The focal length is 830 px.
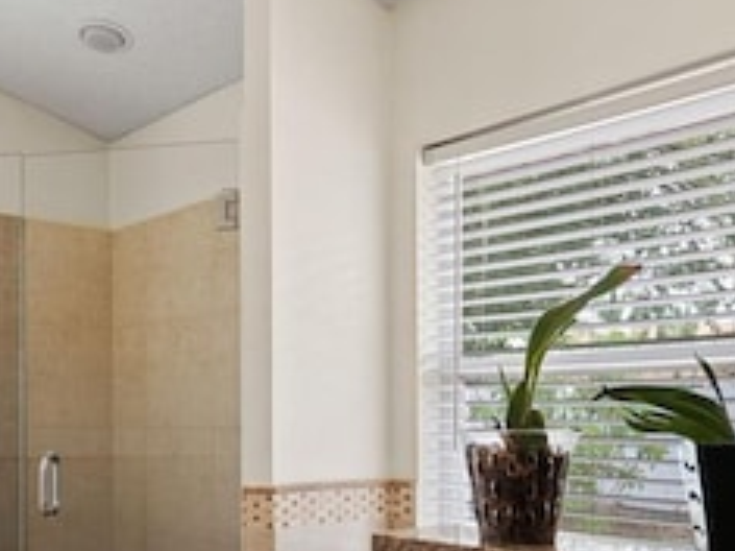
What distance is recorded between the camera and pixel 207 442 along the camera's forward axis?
91.0 inches

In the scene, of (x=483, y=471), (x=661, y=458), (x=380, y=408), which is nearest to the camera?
(x=483, y=471)

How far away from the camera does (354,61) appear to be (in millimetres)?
2574

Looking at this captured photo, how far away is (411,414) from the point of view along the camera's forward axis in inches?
98.0

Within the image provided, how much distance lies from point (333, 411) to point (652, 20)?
1169 mm

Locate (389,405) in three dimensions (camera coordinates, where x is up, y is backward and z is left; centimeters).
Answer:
(-39, -253, -5)

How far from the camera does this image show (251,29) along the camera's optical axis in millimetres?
2266

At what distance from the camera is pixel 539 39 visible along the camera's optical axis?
2436 millimetres

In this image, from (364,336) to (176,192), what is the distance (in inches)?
29.9

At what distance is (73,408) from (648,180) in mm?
1640

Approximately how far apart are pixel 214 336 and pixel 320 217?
435mm

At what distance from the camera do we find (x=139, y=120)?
10.6ft

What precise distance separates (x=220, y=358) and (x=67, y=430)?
21.9 inches

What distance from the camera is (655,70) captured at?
7.35 ft

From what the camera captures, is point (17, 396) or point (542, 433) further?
point (17, 396)

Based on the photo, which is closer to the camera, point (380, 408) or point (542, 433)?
point (542, 433)

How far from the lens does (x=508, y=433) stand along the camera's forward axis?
90cm

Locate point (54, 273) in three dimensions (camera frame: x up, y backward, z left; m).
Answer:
(0.01, -2.53, 0.99)

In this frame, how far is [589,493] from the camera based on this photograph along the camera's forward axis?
218cm

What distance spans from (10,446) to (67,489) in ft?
0.73

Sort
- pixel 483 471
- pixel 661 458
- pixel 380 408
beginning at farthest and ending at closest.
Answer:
pixel 380 408 → pixel 661 458 → pixel 483 471

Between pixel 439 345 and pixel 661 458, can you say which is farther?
pixel 439 345

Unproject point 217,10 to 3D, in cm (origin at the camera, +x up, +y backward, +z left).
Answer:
(78, -263, 47)
